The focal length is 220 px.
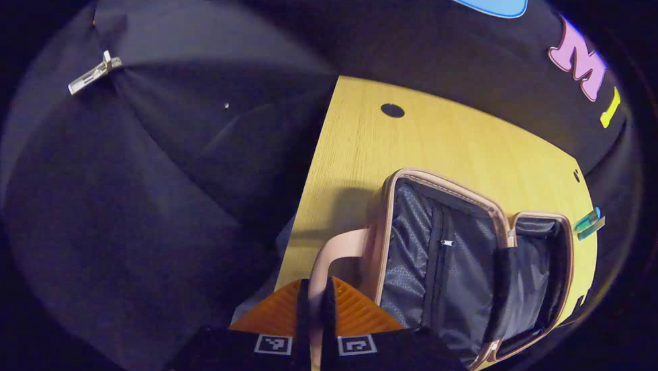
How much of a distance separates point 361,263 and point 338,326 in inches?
4.79

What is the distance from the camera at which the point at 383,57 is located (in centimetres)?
39.8

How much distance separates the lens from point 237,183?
0.436 m

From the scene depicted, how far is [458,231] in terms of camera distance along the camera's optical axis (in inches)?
10.43

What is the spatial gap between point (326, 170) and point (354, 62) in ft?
1.055

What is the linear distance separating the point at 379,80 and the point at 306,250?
0.484 meters

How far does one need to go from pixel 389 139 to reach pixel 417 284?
0.973 ft

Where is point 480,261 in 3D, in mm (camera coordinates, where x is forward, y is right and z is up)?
(245, 229, -129)

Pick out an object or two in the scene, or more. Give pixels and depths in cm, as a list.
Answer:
- yellow table (426,139): 41.2 cm
- suitcase (459,260): 24.7 cm

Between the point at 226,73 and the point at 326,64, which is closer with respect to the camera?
the point at 226,73

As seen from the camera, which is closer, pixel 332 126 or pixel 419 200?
pixel 419 200

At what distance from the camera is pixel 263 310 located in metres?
0.096

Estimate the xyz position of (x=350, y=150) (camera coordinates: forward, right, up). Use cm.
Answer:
(37.6, 3.9, 7.1)

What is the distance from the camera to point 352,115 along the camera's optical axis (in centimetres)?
42.9

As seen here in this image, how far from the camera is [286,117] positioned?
500 mm

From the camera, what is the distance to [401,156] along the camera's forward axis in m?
0.378

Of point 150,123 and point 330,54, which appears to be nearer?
point 150,123

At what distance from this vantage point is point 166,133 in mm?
287
